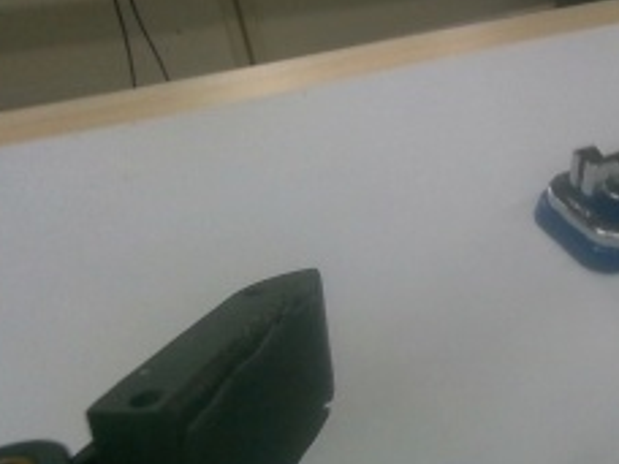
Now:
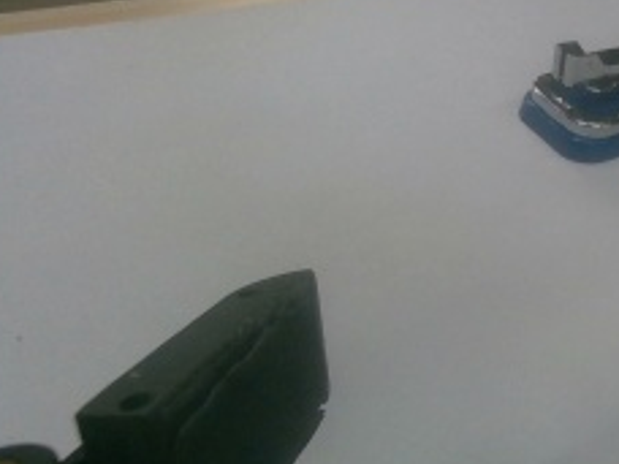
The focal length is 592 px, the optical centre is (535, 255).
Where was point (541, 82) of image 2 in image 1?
[557, 184]
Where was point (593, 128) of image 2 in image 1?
[614, 238]
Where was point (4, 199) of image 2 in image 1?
out of view
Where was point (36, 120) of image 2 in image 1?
[29, 246]
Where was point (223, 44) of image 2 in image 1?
[225, 146]
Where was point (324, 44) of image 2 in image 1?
[329, 141]
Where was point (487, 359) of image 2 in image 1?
out of view
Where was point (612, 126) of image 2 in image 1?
out of view
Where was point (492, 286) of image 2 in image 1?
[518, 433]
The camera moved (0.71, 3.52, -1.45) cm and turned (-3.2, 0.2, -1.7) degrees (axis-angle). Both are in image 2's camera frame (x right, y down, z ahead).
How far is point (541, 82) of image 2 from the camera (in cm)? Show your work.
Match in image 1: (557, 184)
Lens distortion: small
With the camera's turn undone = (557, 184) rotated by (3.2, -0.2, 1.7) degrees = (558, 151)
Shift in y = 151 - 82 = 69 px
Pixels from centre = 151 - 255 = -104 px
Depth = (focal length * move down - pixels from centre * move ahead) / shift = (592 * 3.52 - (-104) * (-1.45)) / 69 = (2083.84 - 150.8) / 69 = 1933.04 / 69 = 28.0 cm
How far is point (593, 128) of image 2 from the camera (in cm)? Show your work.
Match in image 1: (614, 238)
Lens distortion: small
With the camera's turn undone = (614, 238) rotated by (3.2, -0.2, 1.7) degrees = (613, 207)
Shift in y = 207 - 128 = 79 px
Pixels from centre = 207 - 255 = -48 px
Depth = (focal length * move down - pixels from centre * move ahead) / shift = (592 * 3.52 - (-48) * (-1.45)) / 79 = (2083.84 - 69.6) / 79 = 2014.24 / 79 = 25.5 cm
